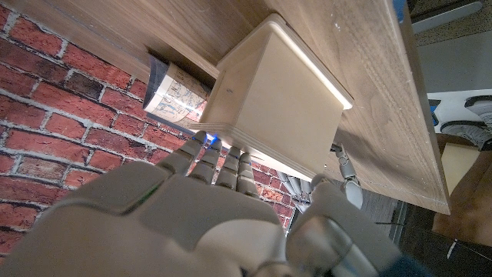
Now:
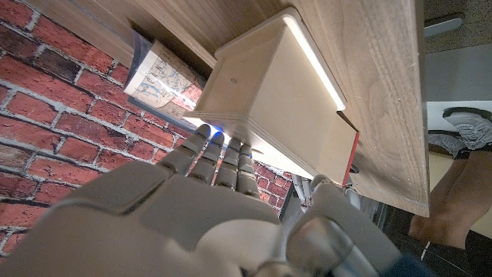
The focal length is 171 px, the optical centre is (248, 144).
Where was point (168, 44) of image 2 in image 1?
[182, 65]
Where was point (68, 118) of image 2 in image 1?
[95, 133]
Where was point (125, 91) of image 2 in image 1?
[145, 109]
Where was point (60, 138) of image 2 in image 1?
[89, 151]
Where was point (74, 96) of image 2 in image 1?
[99, 112]
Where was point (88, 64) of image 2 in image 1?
[110, 82]
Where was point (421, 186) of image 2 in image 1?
[436, 185]
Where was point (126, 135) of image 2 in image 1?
[145, 145]
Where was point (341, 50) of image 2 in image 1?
[339, 70]
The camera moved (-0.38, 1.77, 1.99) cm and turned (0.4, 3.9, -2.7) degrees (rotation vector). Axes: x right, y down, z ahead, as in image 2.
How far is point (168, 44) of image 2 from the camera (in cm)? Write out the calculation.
Match in image 1: (182, 65)
Lens distortion: small, but non-square pixels can throw off triangulation
Estimated depth ≈ 31.1 cm
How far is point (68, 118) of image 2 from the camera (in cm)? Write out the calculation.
Match in image 1: (95, 133)
Lens distortion: small
With the camera's turn undone = (95, 133) rotated by (-0.4, -3.9, 2.7) degrees = (73, 126)
Shift in y = 126 − 118 = 8 px, too small to triangulate
Estimated depth ≈ 54.2 cm
